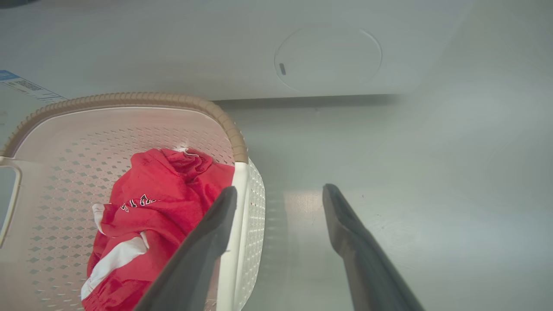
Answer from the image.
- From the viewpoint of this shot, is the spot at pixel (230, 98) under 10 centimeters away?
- No.
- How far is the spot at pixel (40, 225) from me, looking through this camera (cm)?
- 21.5 centimeters.
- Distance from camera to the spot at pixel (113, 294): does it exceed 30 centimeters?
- No.
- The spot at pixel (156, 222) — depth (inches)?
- 7.6 inches.
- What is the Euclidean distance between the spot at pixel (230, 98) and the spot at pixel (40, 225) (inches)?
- 9.8 inches.
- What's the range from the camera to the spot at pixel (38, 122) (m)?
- 0.183 meters.
